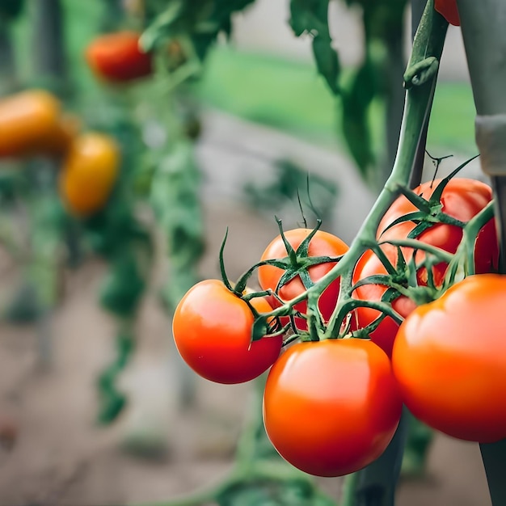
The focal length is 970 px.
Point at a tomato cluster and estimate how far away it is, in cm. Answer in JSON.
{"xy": [362, 347], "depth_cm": 47.0}
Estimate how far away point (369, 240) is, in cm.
48.1
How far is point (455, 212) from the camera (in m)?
0.508
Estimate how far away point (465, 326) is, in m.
0.439
